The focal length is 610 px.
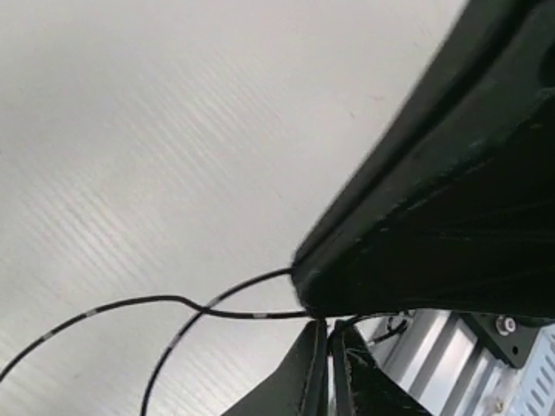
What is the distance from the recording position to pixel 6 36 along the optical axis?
0.288 m

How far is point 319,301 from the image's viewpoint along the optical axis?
0.447 feet

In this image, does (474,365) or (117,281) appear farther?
(474,365)

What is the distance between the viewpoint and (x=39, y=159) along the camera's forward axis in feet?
0.919

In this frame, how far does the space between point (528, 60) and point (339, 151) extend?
0.277m

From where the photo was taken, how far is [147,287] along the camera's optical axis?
0.289 m

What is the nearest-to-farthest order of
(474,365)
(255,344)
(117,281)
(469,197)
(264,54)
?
(469,197)
(117,281)
(255,344)
(264,54)
(474,365)

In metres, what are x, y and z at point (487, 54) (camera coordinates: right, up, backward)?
(0.037, 0.027, -0.105)

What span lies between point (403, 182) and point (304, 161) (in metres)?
0.242

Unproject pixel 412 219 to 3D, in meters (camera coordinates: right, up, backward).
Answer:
(0.026, -0.002, -0.117)

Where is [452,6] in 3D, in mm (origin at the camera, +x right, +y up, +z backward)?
(136, 156, -473)

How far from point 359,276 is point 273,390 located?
40 millimetres

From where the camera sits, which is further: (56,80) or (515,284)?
(56,80)

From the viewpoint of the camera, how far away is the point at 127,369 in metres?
0.274

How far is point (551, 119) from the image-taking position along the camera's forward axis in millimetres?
96

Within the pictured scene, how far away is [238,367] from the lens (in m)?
0.302

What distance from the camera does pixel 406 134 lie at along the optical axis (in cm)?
11.8

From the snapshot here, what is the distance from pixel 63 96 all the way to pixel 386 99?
0.676 feet

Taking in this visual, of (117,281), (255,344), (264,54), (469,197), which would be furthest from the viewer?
(264,54)

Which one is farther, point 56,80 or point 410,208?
point 56,80

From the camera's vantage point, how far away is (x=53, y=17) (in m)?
0.301

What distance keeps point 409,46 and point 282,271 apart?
0.203 metres

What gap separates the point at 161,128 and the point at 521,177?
0.774 ft
